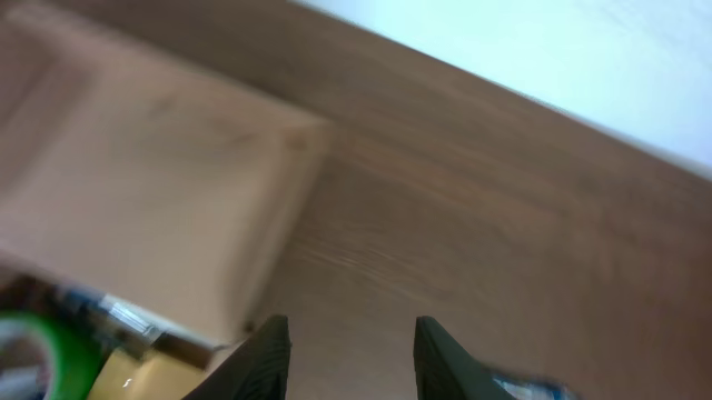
Operator: Which way and how far, horizontally and vertically, to line the fingers up with the green tape roll?
Robot: That's 7.9 inches left and 5.4 inches down.
Operator: I need the approach-axis distance from the fingertips to the green tape roll.
Robot: 4.4 inches.
